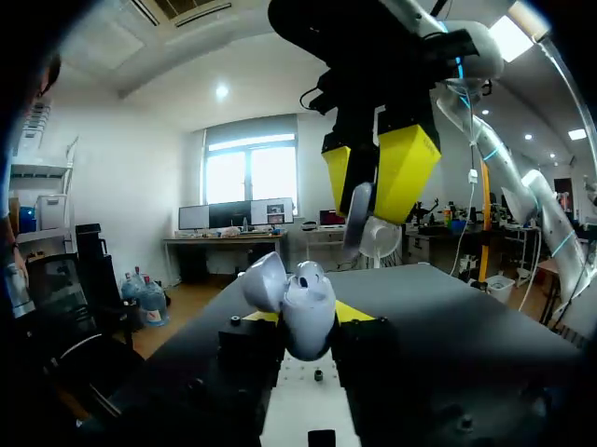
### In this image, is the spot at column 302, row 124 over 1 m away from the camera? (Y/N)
Y

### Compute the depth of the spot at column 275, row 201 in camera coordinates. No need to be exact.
2.5 m

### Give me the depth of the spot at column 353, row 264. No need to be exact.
2.6 m

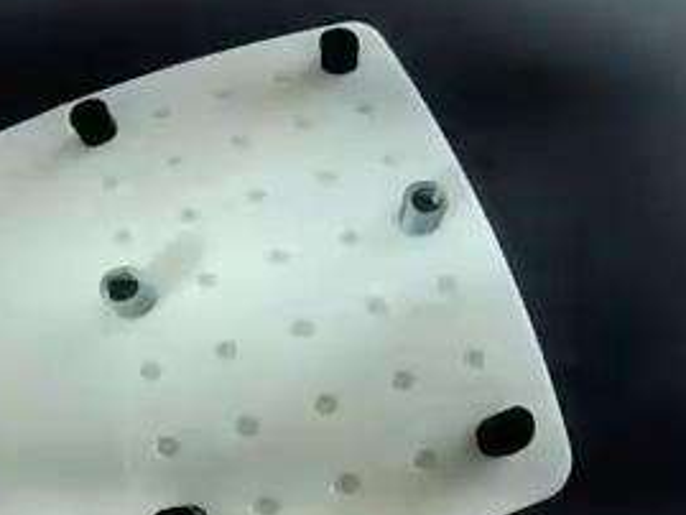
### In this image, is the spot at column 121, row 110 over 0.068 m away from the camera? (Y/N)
Y

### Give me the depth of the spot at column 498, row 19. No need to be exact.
0.2 m

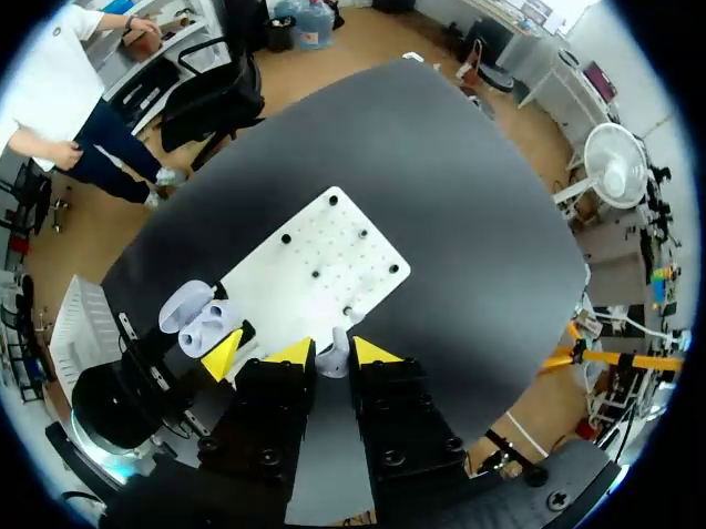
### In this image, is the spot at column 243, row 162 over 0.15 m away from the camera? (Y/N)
Y

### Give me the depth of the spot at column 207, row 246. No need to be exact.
0.3 m

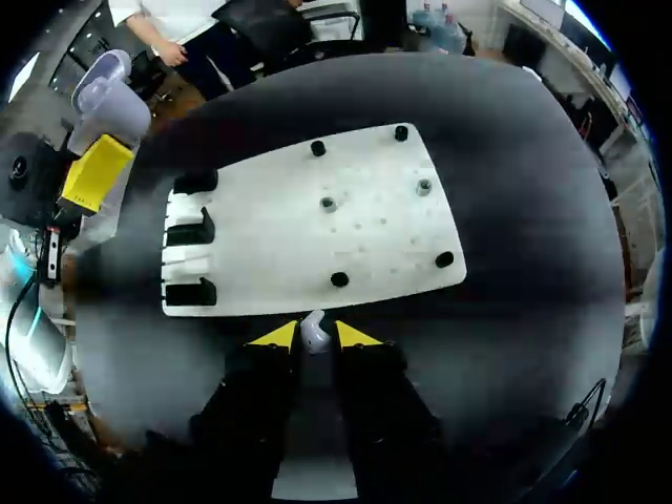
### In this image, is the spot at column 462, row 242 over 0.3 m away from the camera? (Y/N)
N

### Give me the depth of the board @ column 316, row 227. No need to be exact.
0.2 m

